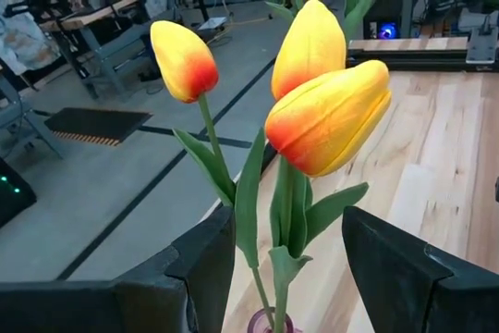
Up or down in image to aim the gripper at the flower at (186, 61)	Up.
the broad green leaf at (247, 191) left or right of hand	Left.
the flower at (186, 61) lateral side vs the fingertips	Left.
forward reach from fingertips to the broad green leaf at (247, 191)	2.9 in.
TCP to the flower at (186, 61) along tool axis	2.8 in.
